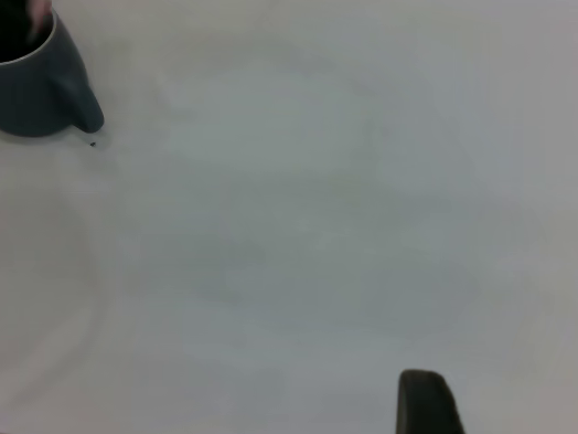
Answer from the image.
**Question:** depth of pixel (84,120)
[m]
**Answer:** About 0.581 m.

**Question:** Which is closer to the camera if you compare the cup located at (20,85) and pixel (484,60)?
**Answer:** The cup located at (20,85).

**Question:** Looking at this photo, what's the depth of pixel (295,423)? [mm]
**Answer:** About 462 mm.

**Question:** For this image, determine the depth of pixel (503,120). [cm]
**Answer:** About 60.9 cm.

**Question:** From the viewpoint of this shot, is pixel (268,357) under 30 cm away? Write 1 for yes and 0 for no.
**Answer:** 0

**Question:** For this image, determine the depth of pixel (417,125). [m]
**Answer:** About 0.604 m.

